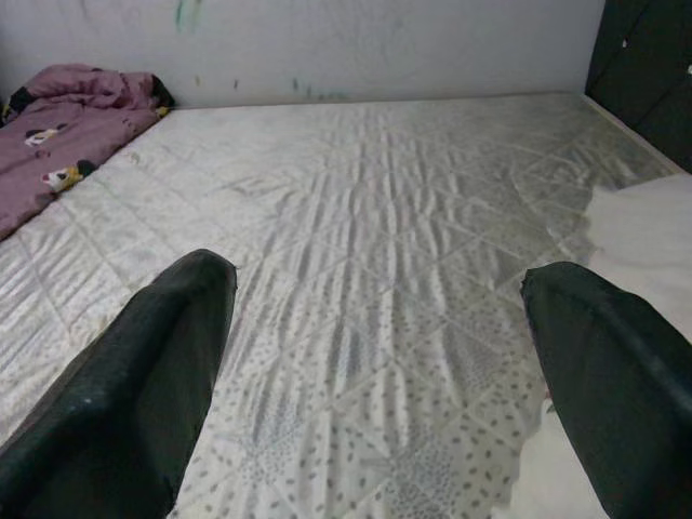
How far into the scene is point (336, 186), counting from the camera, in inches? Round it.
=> About 35 in from the camera.
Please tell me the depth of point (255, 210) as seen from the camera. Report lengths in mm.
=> Looks like 830 mm.
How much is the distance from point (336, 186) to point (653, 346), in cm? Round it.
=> It's about 84 cm.
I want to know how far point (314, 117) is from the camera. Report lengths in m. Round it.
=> Close to 1.22 m.
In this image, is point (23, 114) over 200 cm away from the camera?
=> nope
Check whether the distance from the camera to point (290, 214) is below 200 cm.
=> yep
